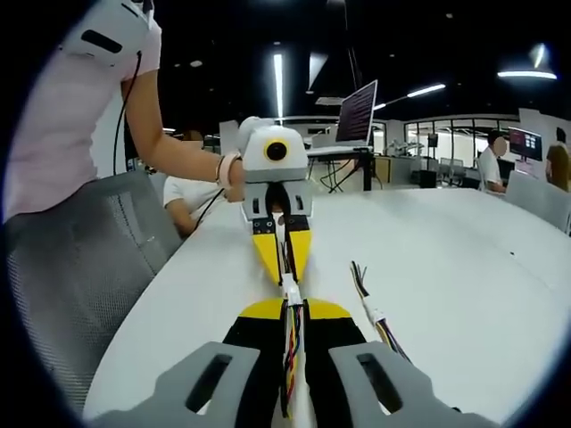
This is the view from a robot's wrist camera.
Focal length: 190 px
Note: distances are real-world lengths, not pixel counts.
Distance from pixel x=294, y=206 to pixel x=431, y=91? Tell me briefly.
Just about 207.6 inches.
What distance is there between pixel x=277, y=78 and pixel x=277, y=76? Tell me briefly.
Straight line: 3.0 inches.
Give the pixel coordinates of a white connector.
x=291, y=290
